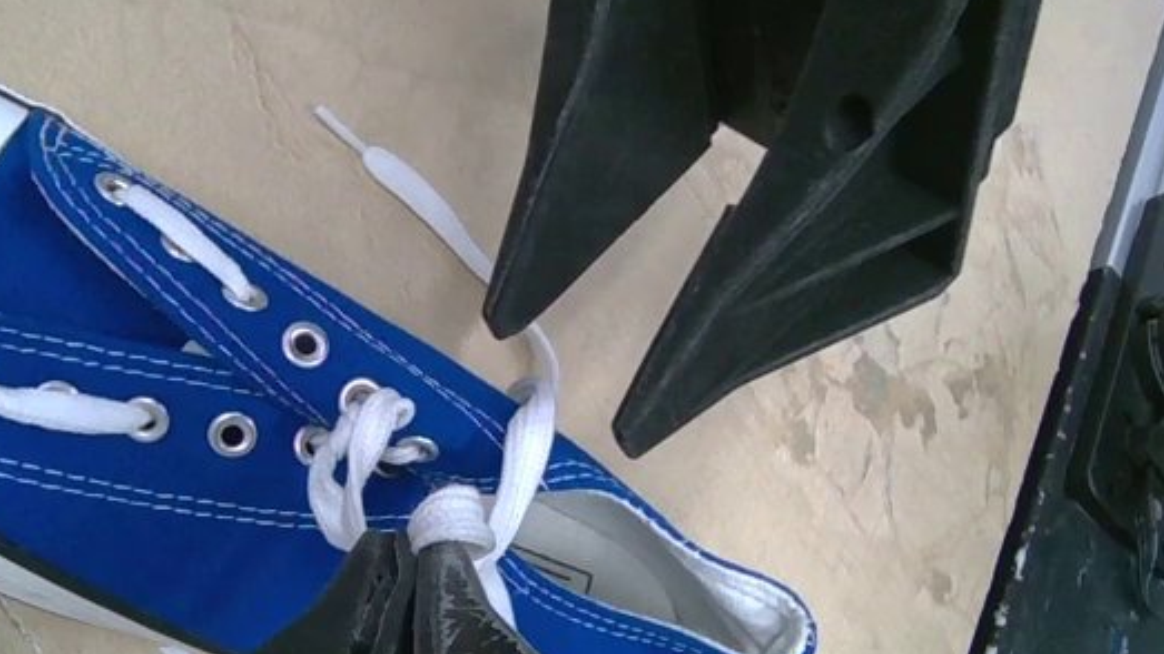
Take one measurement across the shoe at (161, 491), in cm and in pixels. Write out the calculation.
True size ≈ 8.4 cm
Edge pixels: (86, 622), (293, 266)
Size in pixels = sqrt((293 - 86)^2 + (622 - 266)^2) = 412 px
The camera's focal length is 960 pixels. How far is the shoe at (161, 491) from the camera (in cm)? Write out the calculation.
Depth = focal length * true size / size in pixels = 960 * 8.4 / 412 = 19.6 cm
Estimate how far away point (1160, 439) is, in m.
0.410
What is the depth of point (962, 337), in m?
0.389
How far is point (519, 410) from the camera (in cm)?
19.9
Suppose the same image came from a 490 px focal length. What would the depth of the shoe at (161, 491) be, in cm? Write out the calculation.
Depth = focal length * true size / size in pixels = 490 * 8.4 / 412 = 10.0 cm
